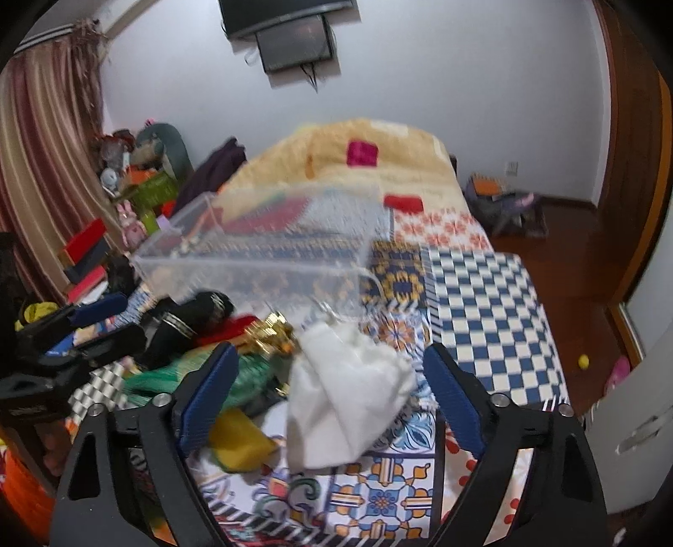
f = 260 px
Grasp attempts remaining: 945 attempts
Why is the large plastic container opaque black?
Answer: The large plastic container is not black; it is clear and transparent.
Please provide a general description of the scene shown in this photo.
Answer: The photo shows an indoor room in which a table or bed covered with boldly patterned fabric holds a clear plastic container and an assortment of items. Striped fabric hangs on the left, and a screen is mounted on the pale wall at the back. Dark gripper jaws with blue pads are visible in the foreground.
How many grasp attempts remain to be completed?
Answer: 945 attempts
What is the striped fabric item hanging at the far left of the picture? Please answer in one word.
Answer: Curtain
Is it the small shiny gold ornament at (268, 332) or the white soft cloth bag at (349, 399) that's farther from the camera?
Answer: the small shiny gold ornament
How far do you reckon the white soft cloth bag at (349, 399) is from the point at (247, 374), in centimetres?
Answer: 7.2 centimeters
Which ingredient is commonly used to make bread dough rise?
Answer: Yeast
